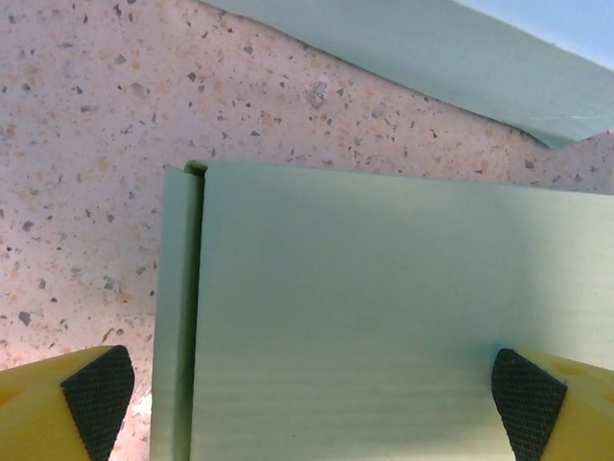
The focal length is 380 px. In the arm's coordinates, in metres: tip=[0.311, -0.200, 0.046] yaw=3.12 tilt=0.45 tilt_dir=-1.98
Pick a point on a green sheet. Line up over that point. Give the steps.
Green sheet: pixel (363, 297)
Going straight down, the gripper lands at: (312, 367)
Offset right in the image ~ 0.012 m
Offset up in the image ~ 0.019 m
Image right, in the arm's axes = (cos(yaw), sin(yaw)) = (cos(3.12), sin(3.12)) = (-1.000, 0.022)
Image up, in the arm's axes = (-sin(yaw), cos(yaw)) = (-0.022, -1.000)
Move = offset right * image right + offset up * image up = 0.012 * (-1.000, 0.022) + 0.019 * (-0.022, -1.000) = (-0.012, -0.019) m
New position = tip + move = (0.311, -0.200) + (-0.012, -0.019) = (0.299, -0.219) m
Length of the move = sqrt((-0.012)**2 + (-0.019)**2) = 0.022 m
Already lined up (within 0.02 m)? 0.022 >= 0.02, so no
